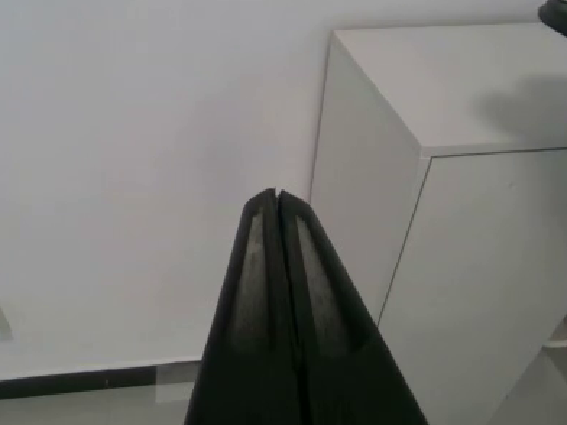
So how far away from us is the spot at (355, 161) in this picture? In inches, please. 21 inches.
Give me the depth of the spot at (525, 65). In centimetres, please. 52 centimetres.
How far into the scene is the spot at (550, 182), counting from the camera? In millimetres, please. 448 millimetres.
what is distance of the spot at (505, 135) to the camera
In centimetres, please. 41 centimetres.
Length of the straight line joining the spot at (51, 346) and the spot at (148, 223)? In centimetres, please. 38 centimetres.
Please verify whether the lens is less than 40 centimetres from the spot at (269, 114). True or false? False.
